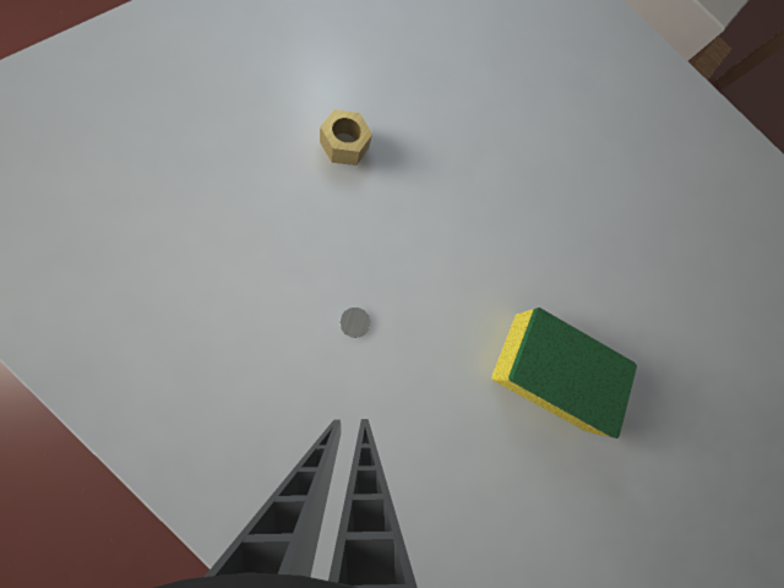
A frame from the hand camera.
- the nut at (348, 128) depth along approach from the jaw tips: 18.3 centimeters
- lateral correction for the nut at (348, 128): Left: 2.0 centimeters
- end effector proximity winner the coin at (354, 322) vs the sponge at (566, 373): The coin
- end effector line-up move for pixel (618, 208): Right: 26.0 centimeters; up: 11.5 centimeters
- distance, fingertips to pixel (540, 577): 23.2 centimeters
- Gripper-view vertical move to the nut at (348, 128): Up
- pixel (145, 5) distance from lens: 30.1 centimeters
